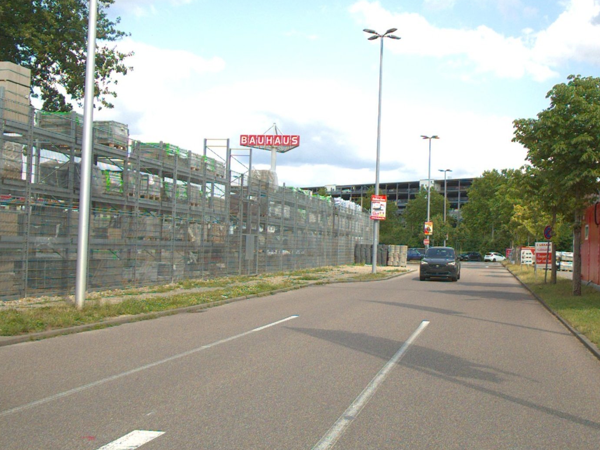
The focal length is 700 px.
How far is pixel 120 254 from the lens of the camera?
66.4ft

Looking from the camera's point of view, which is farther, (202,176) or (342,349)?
(202,176)

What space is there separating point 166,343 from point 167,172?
12316 mm

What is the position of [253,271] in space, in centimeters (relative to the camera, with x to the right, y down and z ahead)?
(-203, 194, 3145)

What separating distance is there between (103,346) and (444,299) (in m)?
13.1

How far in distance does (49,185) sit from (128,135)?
5.28m

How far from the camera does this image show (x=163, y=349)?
1038 cm

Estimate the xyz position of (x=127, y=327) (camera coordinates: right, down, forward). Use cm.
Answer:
(-320, 182, 1329)

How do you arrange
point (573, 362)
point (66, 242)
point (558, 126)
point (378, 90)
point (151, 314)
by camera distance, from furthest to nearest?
point (378, 90) → point (558, 126) → point (66, 242) → point (151, 314) → point (573, 362)

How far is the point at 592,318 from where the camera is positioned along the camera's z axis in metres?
14.0

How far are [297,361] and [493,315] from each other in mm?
8168

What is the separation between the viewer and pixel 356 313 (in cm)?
1620

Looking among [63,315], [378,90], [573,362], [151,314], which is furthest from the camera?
[378,90]

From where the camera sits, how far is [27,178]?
16038mm

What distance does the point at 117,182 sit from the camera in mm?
21166

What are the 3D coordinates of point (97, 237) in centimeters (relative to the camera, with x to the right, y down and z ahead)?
(-535, 32, 1905)

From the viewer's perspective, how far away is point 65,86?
2435 cm

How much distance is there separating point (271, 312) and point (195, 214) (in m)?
9.39

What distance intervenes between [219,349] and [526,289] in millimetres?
19637

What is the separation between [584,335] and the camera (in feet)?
40.2

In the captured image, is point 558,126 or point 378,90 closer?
point 558,126

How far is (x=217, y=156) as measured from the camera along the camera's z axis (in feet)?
97.6

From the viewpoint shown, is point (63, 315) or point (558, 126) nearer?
point (63, 315)
